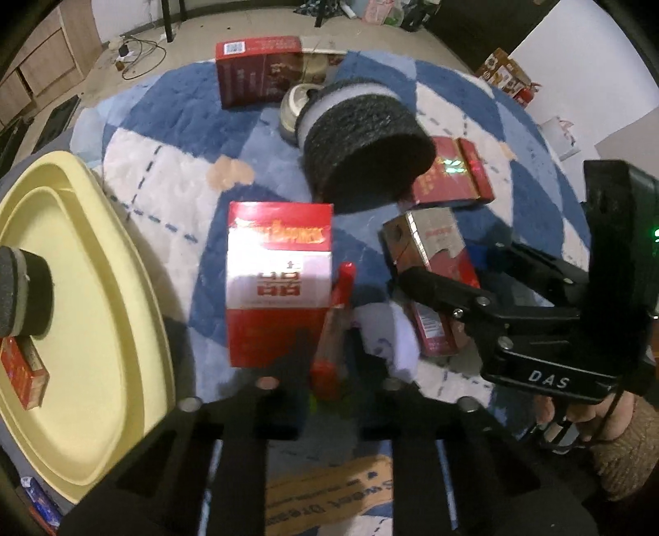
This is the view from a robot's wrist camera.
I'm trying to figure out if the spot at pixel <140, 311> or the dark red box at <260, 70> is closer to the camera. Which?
The spot at pixel <140, 311>
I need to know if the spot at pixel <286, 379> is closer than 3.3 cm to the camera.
No
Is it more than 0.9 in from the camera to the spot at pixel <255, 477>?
Yes
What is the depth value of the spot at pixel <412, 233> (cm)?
13.9 cm
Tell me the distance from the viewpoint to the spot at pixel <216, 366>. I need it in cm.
13.8 cm
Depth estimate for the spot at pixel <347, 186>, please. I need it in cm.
12.9 cm
